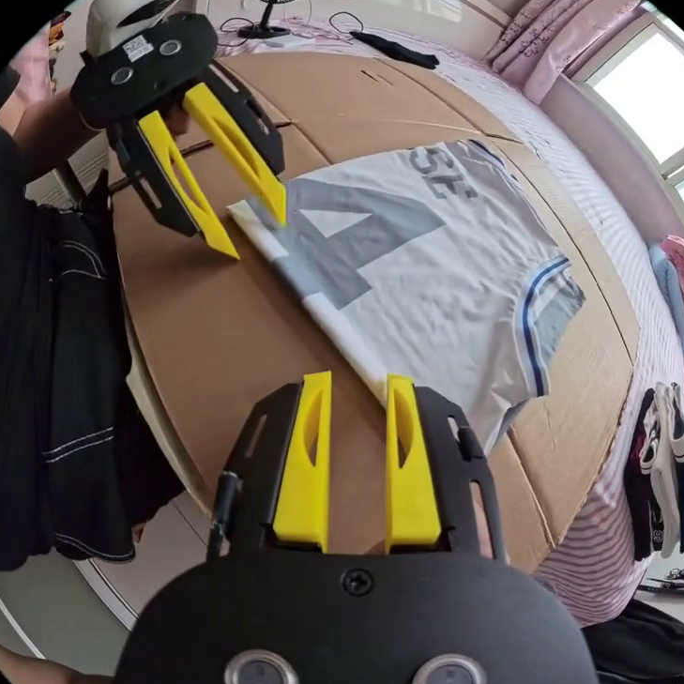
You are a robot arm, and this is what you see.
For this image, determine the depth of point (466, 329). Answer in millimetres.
approximately 306 millimetres
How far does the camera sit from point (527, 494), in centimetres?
approximately 27.1 centimetres
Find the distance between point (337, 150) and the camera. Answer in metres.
approximately 0.372 metres
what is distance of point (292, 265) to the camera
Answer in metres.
approximately 0.283 metres
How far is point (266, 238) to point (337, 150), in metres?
approximately 0.224 metres
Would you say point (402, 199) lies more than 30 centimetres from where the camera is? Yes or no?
yes
